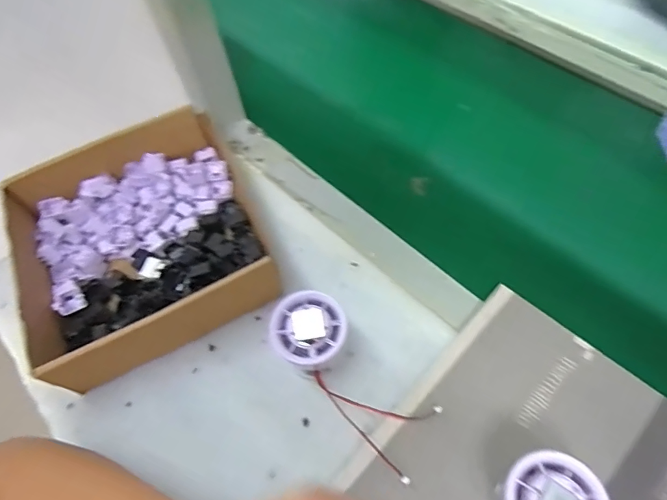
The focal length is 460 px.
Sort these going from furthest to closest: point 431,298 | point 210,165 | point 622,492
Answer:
point 210,165
point 431,298
point 622,492

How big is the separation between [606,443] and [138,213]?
446 millimetres

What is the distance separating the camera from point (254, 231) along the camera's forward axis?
441mm

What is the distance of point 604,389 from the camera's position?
0.358 meters

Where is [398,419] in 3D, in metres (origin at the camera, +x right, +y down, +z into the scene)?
(0.050, 0.132, 0.359)

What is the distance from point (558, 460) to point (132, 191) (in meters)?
0.432

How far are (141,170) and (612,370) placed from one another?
17.86 inches

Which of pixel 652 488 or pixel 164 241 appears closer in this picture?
pixel 652 488

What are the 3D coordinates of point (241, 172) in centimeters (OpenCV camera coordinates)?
(-9.5, -8.0, 47.1)

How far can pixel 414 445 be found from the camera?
345mm

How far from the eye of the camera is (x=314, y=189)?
482 millimetres

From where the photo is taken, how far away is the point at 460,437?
34.5cm

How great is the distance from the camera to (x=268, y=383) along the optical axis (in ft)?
1.243

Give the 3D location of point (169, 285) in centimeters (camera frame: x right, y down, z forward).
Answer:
(-15.0, 3.2, 41.3)

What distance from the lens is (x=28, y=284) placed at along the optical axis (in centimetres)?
38.0

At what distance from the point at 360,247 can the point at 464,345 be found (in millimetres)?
132

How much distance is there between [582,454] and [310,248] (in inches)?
10.67

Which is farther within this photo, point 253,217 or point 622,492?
point 253,217

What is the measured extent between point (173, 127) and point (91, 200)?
11.0cm

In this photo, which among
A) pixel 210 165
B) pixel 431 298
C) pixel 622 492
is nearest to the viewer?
pixel 622 492

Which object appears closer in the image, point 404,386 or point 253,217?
point 404,386

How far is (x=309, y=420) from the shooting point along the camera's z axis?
362 mm

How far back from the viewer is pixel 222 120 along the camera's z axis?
1.689ft
